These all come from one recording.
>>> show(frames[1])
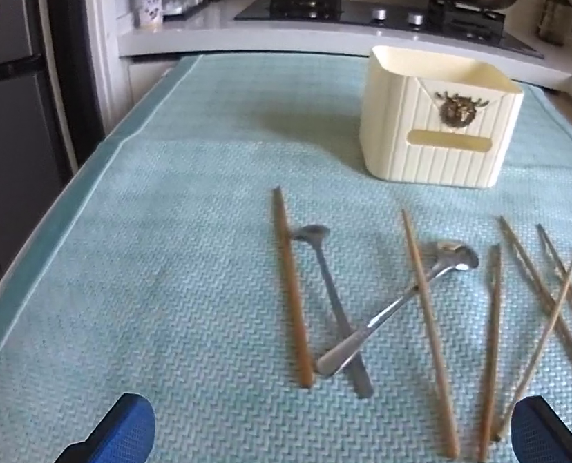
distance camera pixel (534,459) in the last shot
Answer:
About 3.3 inches
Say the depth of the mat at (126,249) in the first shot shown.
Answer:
About 14.9 inches
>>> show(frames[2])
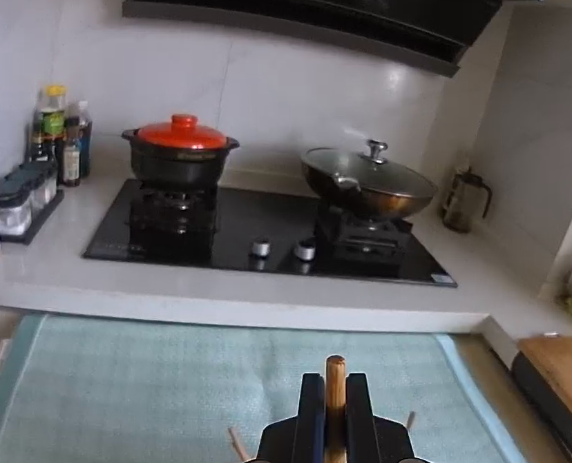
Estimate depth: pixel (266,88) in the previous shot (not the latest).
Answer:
About 27.2 inches
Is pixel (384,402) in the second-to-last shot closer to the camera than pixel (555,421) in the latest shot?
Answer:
Yes
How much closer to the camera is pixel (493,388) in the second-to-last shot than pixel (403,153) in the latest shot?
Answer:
39.1 inches
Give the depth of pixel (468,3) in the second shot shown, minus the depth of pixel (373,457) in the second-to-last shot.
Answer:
25.8 inches
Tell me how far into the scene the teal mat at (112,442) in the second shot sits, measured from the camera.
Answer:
About 17.7 inches
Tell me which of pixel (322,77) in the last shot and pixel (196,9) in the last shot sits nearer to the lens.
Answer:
Pixel (196,9) in the last shot
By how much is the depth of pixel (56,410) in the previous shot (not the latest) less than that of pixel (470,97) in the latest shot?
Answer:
37.4 inches
